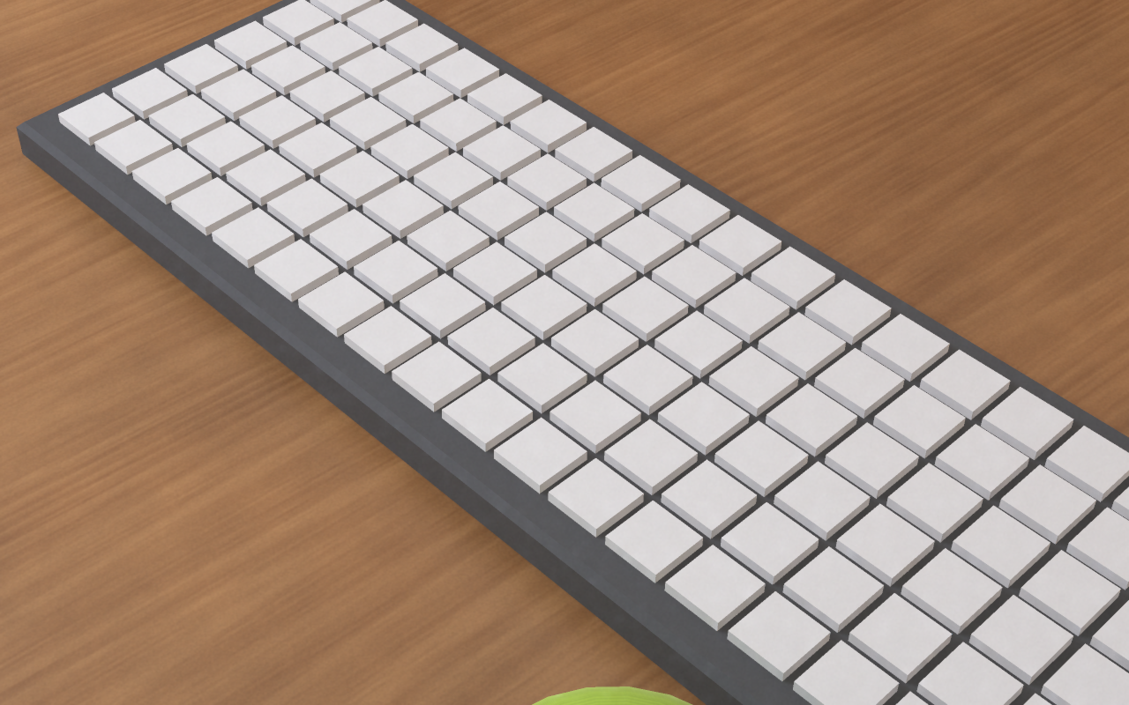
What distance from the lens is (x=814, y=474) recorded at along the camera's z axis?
0.429 metres

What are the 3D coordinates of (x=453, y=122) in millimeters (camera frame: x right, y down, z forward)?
(-33, -68, 530)

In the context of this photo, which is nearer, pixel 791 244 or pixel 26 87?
pixel 791 244

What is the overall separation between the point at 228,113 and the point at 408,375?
0.422ft

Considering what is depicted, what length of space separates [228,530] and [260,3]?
0.774ft

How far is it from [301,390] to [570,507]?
0.091 m

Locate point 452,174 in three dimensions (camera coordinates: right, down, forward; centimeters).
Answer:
(-3.2, -5.1, 51.1)

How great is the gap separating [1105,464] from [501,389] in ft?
0.488

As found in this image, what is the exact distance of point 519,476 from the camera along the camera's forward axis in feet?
1.410

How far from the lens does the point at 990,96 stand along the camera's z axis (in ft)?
1.877

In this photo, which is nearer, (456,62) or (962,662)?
(962,662)

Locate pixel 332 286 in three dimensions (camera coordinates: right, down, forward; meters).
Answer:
(-0.062, -0.018, 0.476)

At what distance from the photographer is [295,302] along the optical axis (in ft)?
1.559

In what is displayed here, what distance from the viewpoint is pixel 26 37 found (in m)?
0.589

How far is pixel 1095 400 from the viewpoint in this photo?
0.472 meters

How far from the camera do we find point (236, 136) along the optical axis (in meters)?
0.523

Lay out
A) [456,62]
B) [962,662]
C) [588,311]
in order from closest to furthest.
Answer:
[962,662], [588,311], [456,62]

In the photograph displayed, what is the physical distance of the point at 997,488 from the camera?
0.427 metres

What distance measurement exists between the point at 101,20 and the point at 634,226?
215mm

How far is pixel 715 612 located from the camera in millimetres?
398

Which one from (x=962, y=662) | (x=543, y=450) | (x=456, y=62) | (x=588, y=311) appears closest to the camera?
(x=962, y=662)

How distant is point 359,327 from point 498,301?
0.039 metres

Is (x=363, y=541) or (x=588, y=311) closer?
(x=363, y=541)
